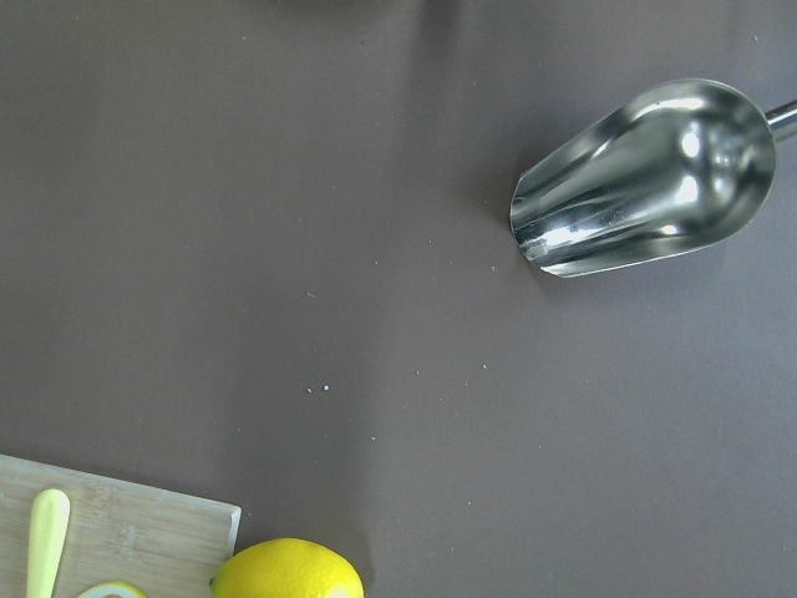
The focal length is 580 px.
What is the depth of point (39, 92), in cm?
38.3
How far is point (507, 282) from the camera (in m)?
0.370
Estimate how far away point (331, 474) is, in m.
0.369
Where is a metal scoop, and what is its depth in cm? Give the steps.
Pixel: (665, 177)
Edge pixels: (624, 106), (695, 248)
Span in the image = sqrt((695 - 624)**2 + (248 - 106)**2) = 159 px
True span ~ 9.5 cm
Distance = focal length * true span / span in the image = 580 * 9.5 / 159 = 34.7 cm
